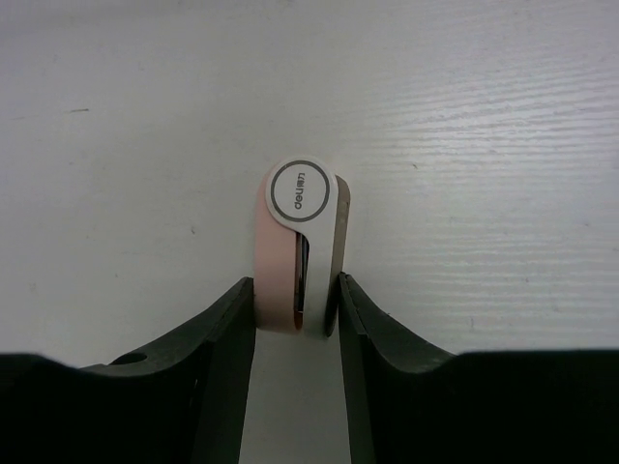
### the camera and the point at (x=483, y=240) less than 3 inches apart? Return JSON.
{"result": false}

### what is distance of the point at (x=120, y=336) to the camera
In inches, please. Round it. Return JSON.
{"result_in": 7}

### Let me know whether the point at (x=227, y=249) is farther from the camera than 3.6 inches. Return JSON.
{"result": true}

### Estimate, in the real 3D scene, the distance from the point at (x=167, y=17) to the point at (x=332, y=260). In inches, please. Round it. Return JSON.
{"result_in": 5}

